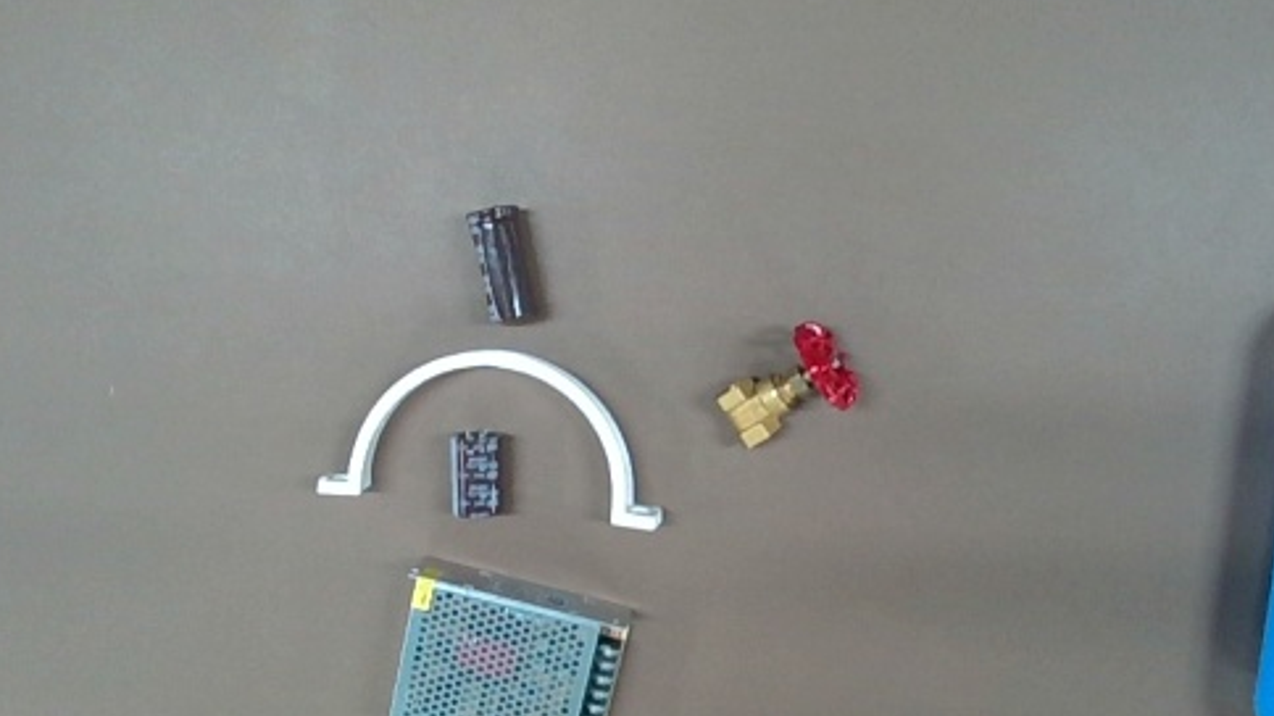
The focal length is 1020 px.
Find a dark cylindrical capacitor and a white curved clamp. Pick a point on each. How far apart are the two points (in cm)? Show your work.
Dark cylindrical capacitor: pixel (498, 227), depth ≈ 55.8 cm
White curved clamp: pixel (627, 514), depth ≈ 58.3 cm
Gap in the image plane ≈ 17.3 cm
Depth gap = 58.3 - 55.8 = 2.5 cm
Distance = √(gap in the image plane² + depth gap²) = √(17.3² + 2.5²) = 17.5 cm
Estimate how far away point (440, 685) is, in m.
0.598
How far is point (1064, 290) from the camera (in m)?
0.568
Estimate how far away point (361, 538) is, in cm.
61.8
